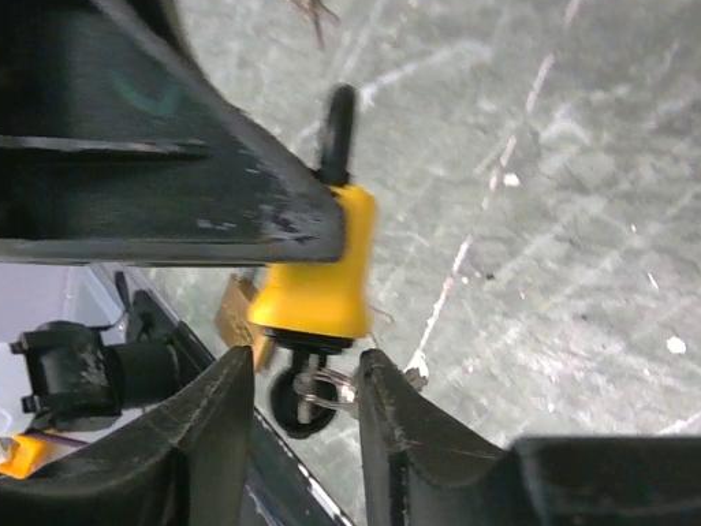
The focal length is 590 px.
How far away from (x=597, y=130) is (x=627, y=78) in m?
0.025

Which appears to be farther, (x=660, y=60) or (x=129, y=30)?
(x=660, y=60)

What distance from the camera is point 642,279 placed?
270mm

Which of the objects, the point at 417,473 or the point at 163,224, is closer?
the point at 417,473

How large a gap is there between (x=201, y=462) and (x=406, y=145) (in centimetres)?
29.7

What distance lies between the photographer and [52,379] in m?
0.459

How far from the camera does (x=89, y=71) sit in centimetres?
13.0

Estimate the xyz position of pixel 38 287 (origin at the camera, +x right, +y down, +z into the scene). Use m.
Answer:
(-0.407, 0.032, 0.757)

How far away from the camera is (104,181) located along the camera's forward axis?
0.425 feet

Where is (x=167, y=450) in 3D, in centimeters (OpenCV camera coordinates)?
(-2.5, 2.6, 8.1)

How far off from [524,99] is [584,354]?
0.132 m

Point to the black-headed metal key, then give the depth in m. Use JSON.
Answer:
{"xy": [298, 398], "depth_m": 0.179}

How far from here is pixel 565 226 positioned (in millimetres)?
295

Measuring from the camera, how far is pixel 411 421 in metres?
0.093

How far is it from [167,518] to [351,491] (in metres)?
0.355

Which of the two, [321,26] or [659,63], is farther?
[321,26]

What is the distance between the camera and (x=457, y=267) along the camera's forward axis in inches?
13.40

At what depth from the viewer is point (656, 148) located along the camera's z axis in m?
0.265
